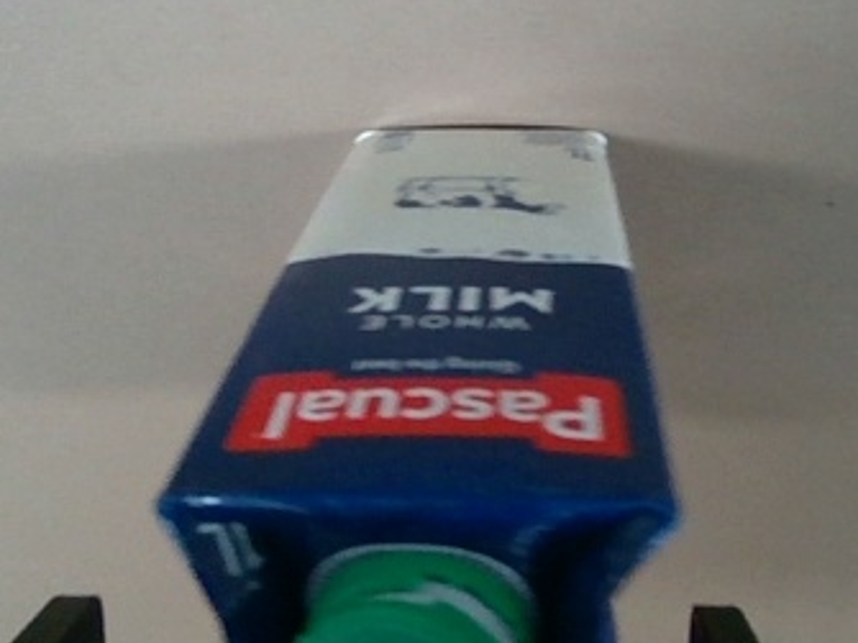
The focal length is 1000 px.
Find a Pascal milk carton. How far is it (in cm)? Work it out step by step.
Location: (441, 426)
Edge pixels: (162, 508), (674, 508)
Apparent size = 674 - 162 = 512 px
True size ~ 6.6 cm
Distance from the camera = focal length * true size / apparent size = 1000 * 6.6 / 512 = 12.9 cm
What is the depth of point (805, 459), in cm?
33.6
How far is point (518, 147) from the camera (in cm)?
27.5
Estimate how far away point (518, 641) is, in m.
0.122
